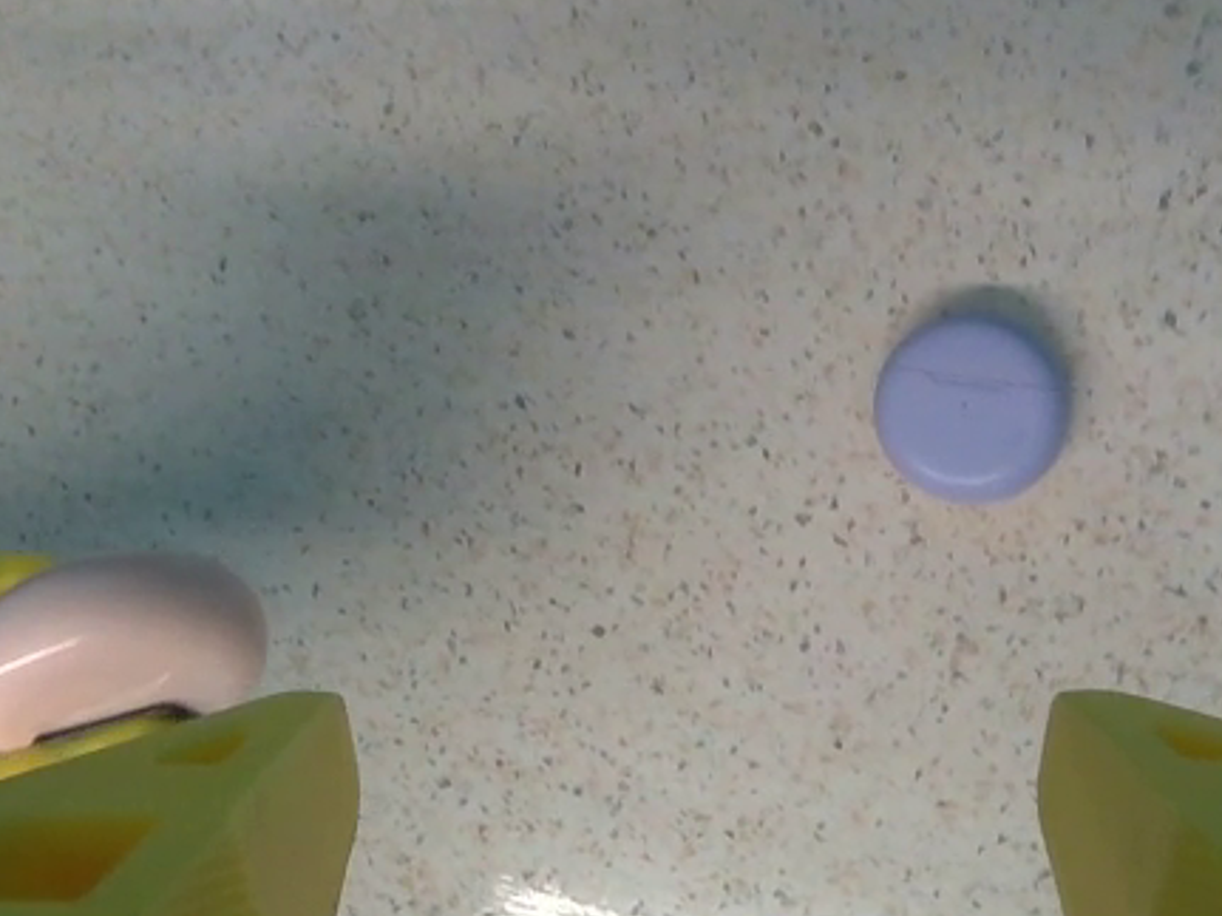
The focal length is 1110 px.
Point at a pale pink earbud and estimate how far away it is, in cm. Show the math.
Pixel: (92, 642)
Edge pixels: (89, 562), (119, 716)
Size in the image = √((119 - 89)² + (716 - 562)²) = 157 px
Real size ≈ 2.6 cm
Depth = focal length · real size / size in the image = 1110 · 2.6 / 157 = 18.4 cm
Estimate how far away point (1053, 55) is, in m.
0.306
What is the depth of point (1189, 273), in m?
0.285
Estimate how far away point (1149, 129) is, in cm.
29.4
